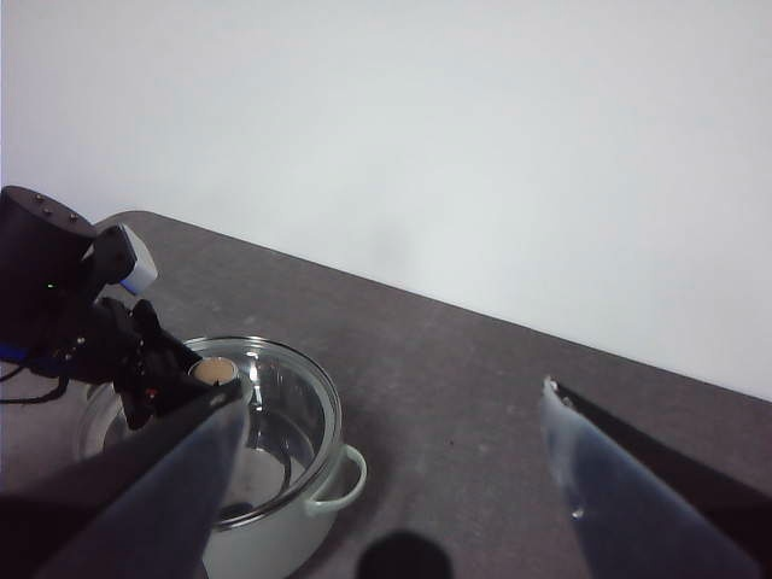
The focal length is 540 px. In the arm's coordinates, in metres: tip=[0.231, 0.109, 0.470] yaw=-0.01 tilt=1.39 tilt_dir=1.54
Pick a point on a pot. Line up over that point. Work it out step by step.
Pot: pixel (284, 531)
Where the gripper would land: below the picture
Error right in the picture: about -0.048 m
Error up in the picture: about 0.189 m
Picture right, in the arm's axes = (cos(yaw), sin(yaw)) = (cos(-0.01), sin(-0.01)) = (1.000, -0.010)
Picture up, in the arm's axes = (-sin(yaw), cos(yaw)) = (0.010, 1.000)
Move = error right * picture right + error up * picture up = -0.048 * (1.000, -0.010) + 0.189 * (0.010, 1.000) = (-0.046, 0.189) m
New position = tip + move = (0.231, 0.109) + (-0.046, 0.189) = (0.185, 0.298) m
Distance to move = sqrt((-0.046)^2 + 0.189^2) = 0.195 m
Lined up before moving (within 0.02 m)? 0.195 >= 0.02, so no
